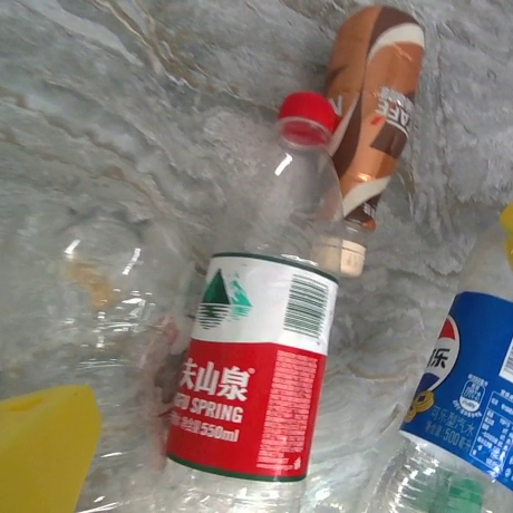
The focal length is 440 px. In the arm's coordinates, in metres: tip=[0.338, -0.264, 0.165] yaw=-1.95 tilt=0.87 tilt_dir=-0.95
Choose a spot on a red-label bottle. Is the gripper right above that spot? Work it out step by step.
Red-label bottle: at (250, 368)
Where the gripper would land: (152, 380)
Error right in the picture ≈ 0.026 m
Error up in the picture ≈ 0.007 m
Picture right, in the arm's axes = (cos(yaw), sin(yaw)) = (cos(-1.95), sin(-1.95)) = (-0.370, -0.929)
Picture up, in the arm's axes = (-sin(yaw), cos(yaw)) = (0.929, -0.370)
Move = error right × picture right + error up × picture up = 0.026 × (-0.370, -0.929) + 0.007 × (0.929, -0.370) = (-0.003, -0.027) m
New position = tip + move = (0.338, -0.264) + (-0.003, -0.027) = (0.335, -0.291) m
Length of the move = √((-0.003)² + (-0.027)²) = 0.027 m
Lined up (within 0.02 m)? 0.027 ≥ 0.02, so no
